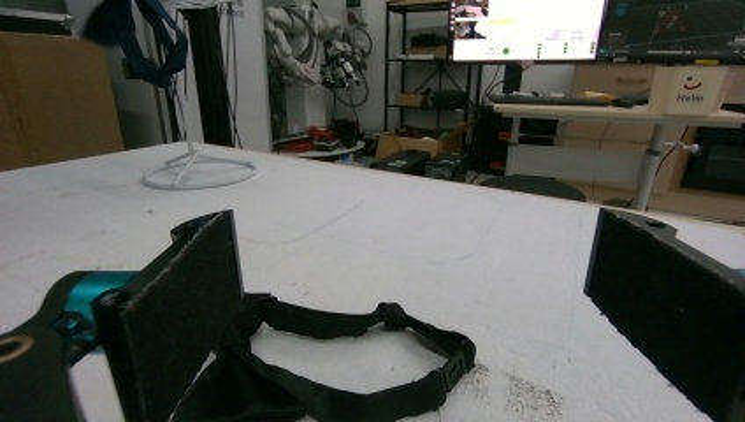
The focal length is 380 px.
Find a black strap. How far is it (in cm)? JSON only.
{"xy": [245, 389], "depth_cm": 15.1}
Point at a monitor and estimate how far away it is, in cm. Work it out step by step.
Pixel: (505, 30)
Opposite edges: (450, 31), (600, 31)
Span in the image = 600 − 450 = 150 px
Real span ≈ 58.7 cm
Distance = focal length × real span / span in the image = 380 × 58.7 / 150 = 148.7 cm
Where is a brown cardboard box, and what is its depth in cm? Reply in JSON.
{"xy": [58, 109], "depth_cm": 179.1}
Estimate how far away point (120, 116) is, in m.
2.28
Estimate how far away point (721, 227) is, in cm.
34.9
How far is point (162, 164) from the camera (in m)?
0.55
